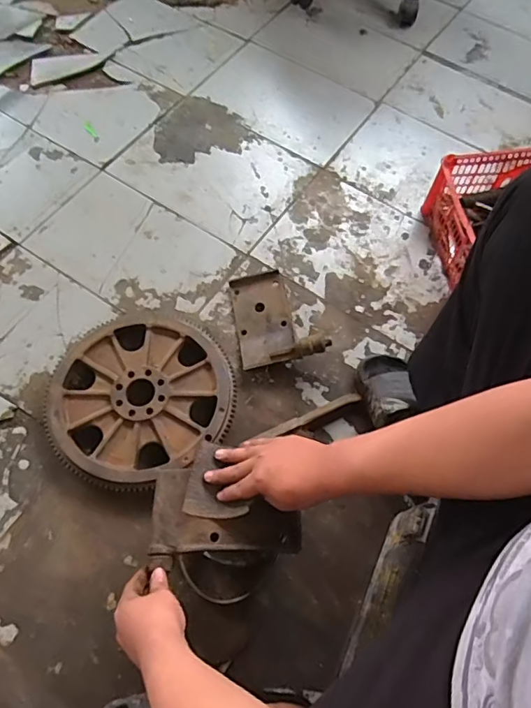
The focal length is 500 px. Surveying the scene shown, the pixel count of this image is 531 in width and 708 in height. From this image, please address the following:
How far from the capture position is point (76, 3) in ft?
4.089

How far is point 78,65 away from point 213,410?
91.7 cm

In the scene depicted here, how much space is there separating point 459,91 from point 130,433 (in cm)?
107.0

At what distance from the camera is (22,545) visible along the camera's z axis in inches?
30.05

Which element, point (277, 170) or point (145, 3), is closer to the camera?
point (277, 170)

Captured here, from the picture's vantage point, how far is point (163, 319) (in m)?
0.893

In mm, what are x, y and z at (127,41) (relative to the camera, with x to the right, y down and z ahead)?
(-334, -757, 1216)

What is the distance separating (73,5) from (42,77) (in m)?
0.242

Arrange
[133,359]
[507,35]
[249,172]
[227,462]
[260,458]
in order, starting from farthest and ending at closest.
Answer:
[507,35] > [249,172] > [133,359] > [227,462] > [260,458]

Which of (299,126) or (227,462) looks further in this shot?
(299,126)

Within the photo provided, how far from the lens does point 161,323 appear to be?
2.926ft

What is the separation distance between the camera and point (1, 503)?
0.791 meters

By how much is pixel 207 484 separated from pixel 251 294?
419 mm

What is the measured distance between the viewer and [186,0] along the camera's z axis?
128.5 cm

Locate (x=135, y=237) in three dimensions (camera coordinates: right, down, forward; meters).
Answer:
(-0.261, -0.233, 1.007)

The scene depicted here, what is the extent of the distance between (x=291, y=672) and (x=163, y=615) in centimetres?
30.4

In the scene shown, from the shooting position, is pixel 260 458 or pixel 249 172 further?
pixel 249 172

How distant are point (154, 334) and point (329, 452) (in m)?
0.455

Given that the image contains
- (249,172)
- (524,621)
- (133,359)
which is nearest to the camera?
(524,621)

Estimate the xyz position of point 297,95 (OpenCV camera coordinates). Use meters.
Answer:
(0.075, -0.615, 1.192)

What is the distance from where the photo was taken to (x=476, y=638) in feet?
1.215

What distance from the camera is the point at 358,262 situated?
1.015 meters

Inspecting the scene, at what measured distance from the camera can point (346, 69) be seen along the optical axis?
121.9 cm
